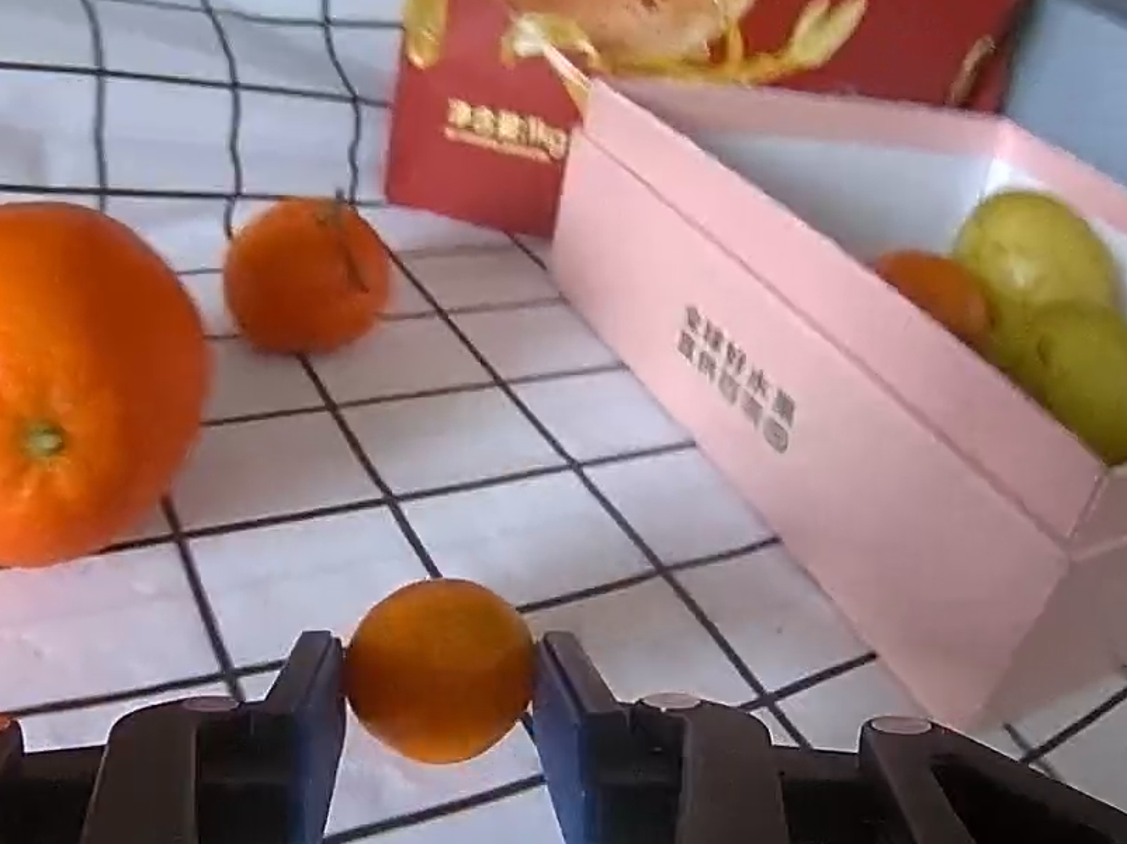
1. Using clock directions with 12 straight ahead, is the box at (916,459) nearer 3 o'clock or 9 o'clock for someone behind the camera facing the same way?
3 o'clock
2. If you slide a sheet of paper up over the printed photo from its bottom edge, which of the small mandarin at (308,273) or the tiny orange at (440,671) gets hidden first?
The tiny orange
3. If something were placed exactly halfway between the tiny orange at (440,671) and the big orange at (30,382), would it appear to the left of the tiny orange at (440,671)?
Yes
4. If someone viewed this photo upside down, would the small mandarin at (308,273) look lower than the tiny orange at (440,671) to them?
Yes
